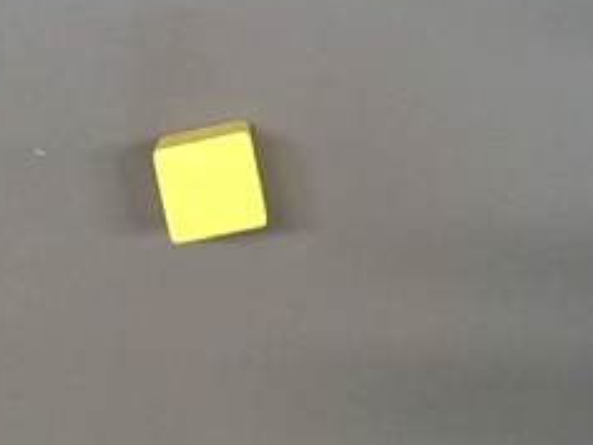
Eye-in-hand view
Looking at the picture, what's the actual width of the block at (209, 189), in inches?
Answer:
2.1 in.
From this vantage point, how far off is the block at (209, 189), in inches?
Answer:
19.0 in.
